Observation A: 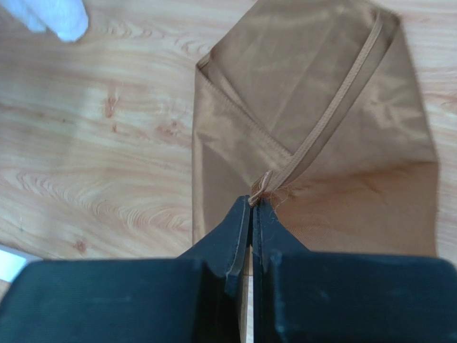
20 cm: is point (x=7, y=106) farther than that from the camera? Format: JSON {"value": true}
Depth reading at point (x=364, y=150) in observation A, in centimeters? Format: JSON {"value_cm": 28.5}
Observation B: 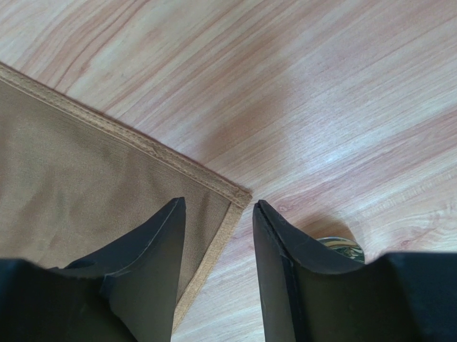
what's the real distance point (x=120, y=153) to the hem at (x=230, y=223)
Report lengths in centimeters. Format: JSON {"value_cm": 7.2}
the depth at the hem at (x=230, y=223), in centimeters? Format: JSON {"value_cm": 17.6}
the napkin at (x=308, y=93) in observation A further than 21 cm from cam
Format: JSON {"value": true}
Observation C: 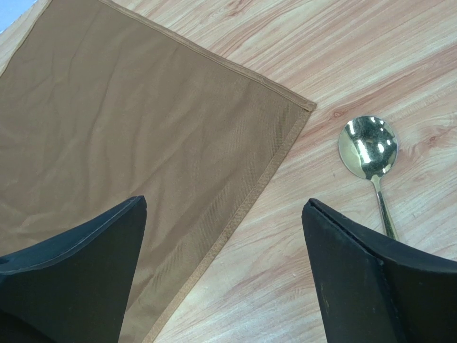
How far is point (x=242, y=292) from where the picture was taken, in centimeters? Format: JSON {"value_cm": 25.0}
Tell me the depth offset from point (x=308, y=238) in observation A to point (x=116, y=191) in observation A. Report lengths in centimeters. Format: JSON {"value_cm": 7.1}
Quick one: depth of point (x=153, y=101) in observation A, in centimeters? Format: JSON {"value_cm": 36.6}
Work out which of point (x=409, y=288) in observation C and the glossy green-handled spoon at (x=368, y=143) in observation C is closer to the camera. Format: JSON {"value": "point (x=409, y=288) in observation C"}
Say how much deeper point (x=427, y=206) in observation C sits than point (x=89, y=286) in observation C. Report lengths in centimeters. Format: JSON {"value_cm": 12.4}
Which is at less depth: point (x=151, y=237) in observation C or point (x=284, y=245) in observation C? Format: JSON {"value": "point (x=284, y=245) in observation C"}
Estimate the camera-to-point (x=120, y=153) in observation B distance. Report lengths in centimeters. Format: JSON {"value_cm": 16.5}
